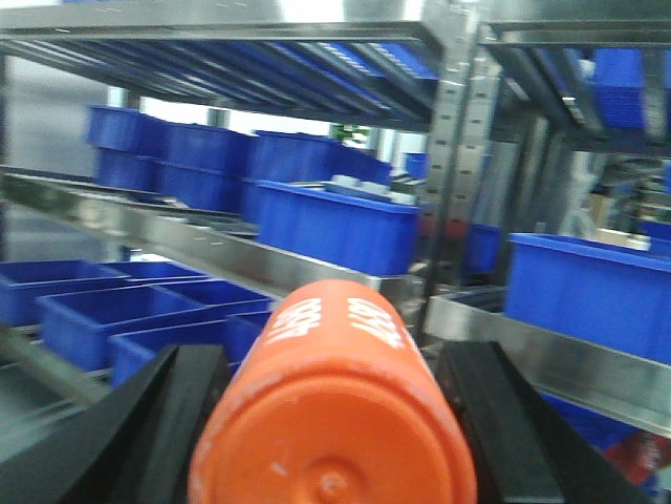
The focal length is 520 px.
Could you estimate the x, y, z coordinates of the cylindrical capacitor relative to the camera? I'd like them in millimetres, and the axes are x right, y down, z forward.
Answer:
(1, 30, 85)
